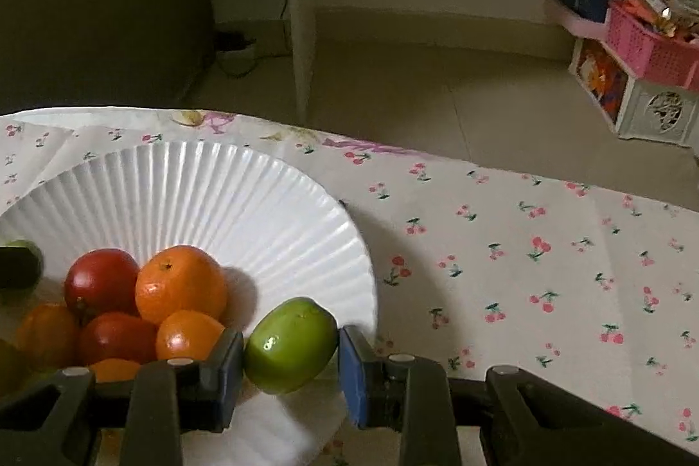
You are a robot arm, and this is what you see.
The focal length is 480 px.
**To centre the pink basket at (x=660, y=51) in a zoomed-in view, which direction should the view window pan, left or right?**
right

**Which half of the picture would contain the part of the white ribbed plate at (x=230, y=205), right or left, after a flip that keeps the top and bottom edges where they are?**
right

